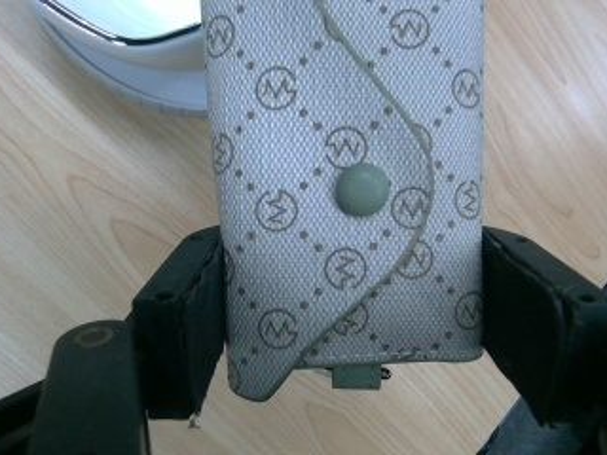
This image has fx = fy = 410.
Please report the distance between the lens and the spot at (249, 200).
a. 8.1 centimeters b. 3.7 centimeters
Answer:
a
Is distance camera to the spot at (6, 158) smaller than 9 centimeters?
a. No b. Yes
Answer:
a
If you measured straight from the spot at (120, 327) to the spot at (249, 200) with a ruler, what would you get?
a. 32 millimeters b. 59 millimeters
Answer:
a
